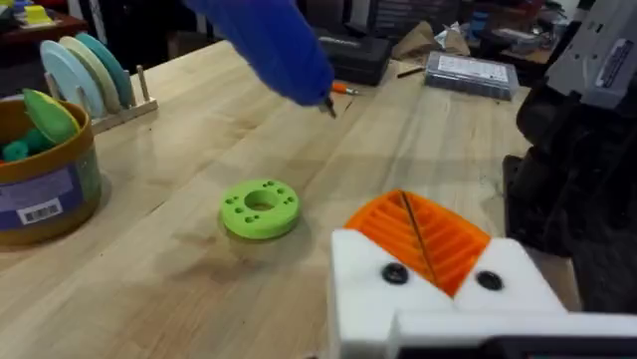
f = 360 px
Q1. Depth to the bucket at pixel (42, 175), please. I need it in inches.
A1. 12.7 in.

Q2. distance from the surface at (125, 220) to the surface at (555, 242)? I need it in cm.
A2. About 47.4 cm.

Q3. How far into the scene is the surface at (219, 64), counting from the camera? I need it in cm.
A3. Maybe 82.0 cm.

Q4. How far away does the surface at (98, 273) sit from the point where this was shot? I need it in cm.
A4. Maybe 33.8 cm.

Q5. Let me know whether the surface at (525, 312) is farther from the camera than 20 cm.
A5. Nope

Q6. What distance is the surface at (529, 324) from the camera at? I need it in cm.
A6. I'd estimate 8.9 cm.

